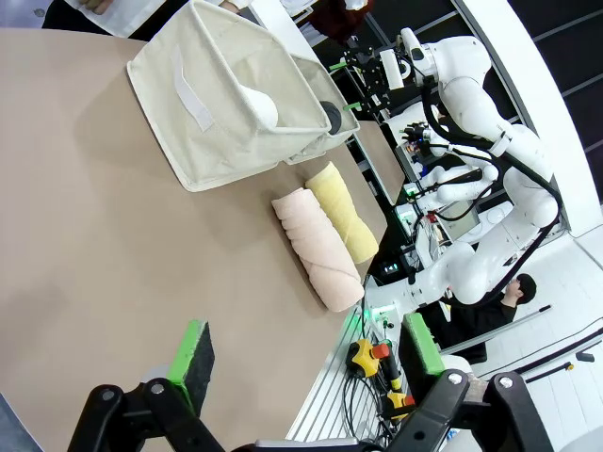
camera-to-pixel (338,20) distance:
236.0 cm
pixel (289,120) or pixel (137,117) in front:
Pixel (137,117)
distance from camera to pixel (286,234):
56.2 cm
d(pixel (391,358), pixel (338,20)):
249.4 cm
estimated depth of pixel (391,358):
96.6 cm
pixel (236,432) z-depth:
31.1 cm
